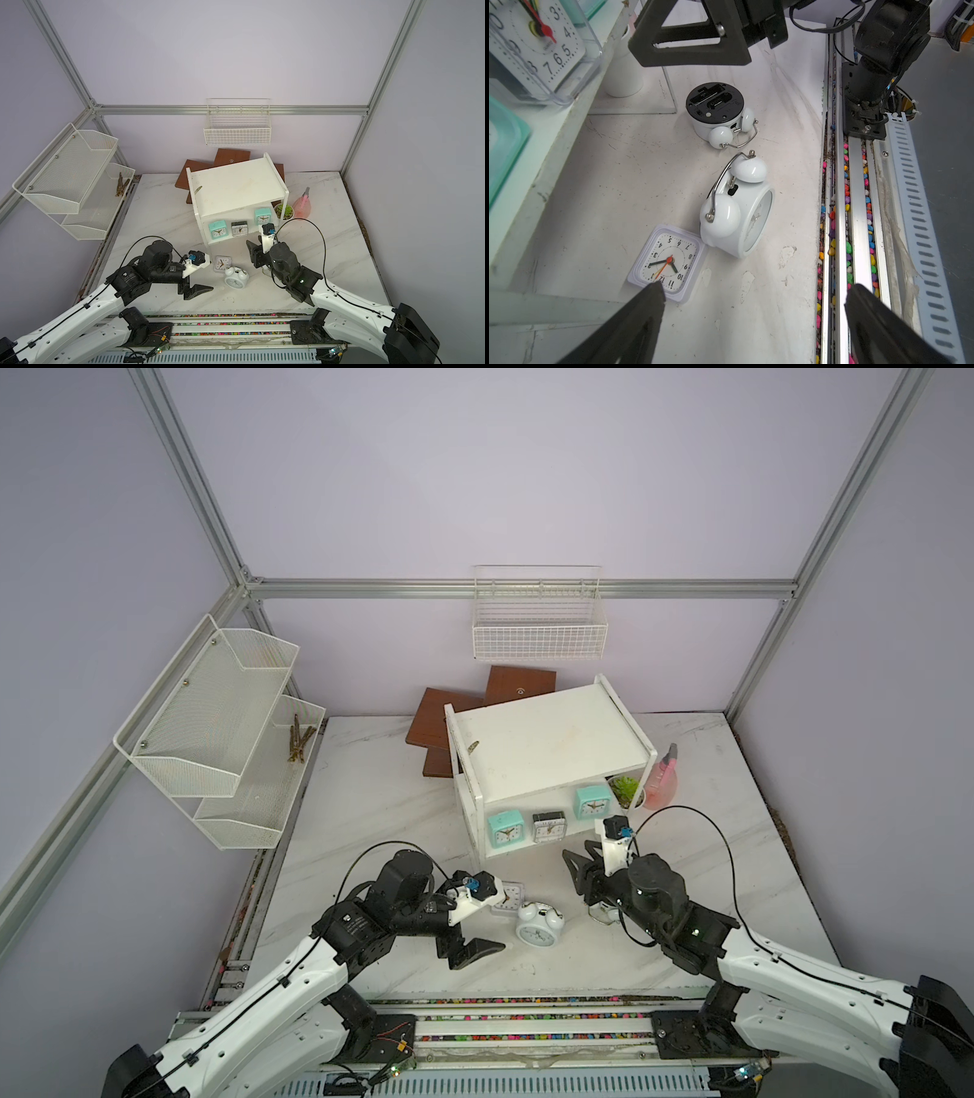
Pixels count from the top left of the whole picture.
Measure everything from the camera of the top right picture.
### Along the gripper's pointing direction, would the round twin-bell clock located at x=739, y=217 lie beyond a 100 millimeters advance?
No

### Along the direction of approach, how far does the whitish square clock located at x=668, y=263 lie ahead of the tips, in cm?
Roughly 9.4 centimeters ahead of the tips.

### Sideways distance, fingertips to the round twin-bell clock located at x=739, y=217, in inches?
It's 0.7 inches left.

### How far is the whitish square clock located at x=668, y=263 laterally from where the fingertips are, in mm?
96 millimeters left, roughly.

